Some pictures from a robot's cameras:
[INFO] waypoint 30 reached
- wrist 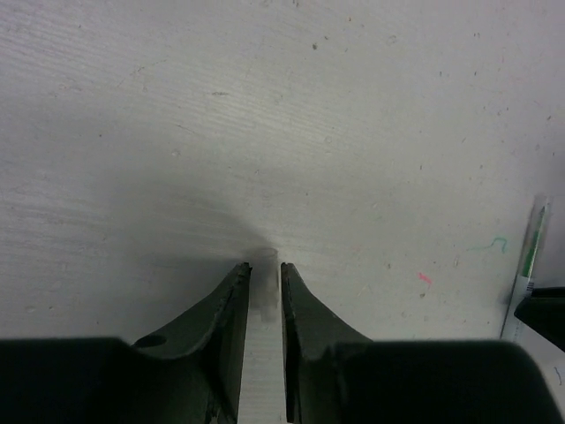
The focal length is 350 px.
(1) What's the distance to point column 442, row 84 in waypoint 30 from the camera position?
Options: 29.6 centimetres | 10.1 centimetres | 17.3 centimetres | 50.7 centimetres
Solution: 17.3 centimetres
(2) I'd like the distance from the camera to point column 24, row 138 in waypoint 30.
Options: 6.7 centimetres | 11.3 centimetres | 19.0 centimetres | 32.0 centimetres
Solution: 11.3 centimetres
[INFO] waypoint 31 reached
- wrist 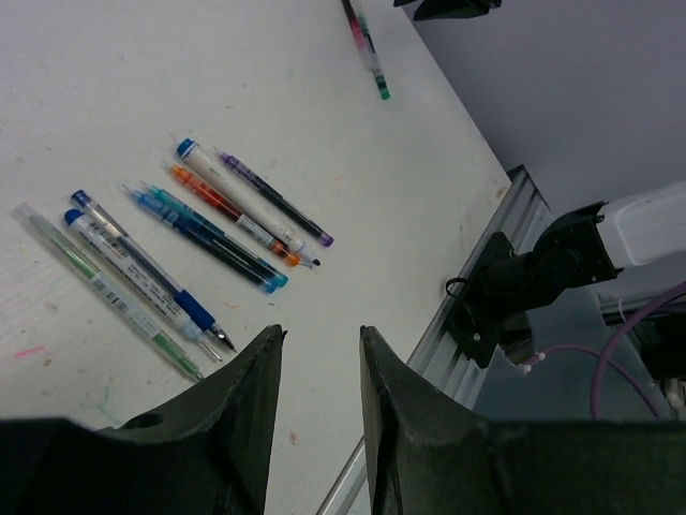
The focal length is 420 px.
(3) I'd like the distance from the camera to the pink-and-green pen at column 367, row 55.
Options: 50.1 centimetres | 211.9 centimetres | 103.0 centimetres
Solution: 50.1 centimetres
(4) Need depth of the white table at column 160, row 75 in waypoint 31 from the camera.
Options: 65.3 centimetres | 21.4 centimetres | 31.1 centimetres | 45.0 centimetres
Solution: 31.1 centimetres
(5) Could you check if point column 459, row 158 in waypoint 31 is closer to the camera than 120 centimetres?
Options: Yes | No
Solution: Yes
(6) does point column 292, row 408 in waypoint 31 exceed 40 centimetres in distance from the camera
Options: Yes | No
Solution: No
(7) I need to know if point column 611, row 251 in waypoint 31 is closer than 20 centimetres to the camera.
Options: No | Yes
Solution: No
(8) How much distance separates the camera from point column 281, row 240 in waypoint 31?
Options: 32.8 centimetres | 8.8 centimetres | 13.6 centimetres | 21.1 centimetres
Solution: 32.8 centimetres
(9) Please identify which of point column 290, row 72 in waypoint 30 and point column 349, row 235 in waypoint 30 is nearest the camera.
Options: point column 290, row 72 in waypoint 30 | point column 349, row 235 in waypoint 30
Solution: point column 290, row 72 in waypoint 30
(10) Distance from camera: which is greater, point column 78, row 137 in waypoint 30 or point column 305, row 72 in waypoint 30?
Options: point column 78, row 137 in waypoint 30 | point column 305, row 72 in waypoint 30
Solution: point column 305, row 72 in waypoint 30
